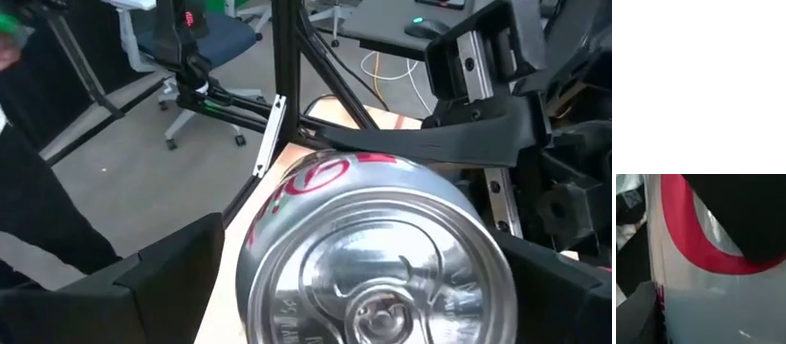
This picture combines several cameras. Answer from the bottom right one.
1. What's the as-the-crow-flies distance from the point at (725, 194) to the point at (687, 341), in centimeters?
3.8 centimeters
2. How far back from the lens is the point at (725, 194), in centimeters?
7.5 centimeters
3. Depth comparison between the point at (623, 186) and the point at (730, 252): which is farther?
the point at (623, 186)
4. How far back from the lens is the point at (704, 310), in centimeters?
8.5 centimeters
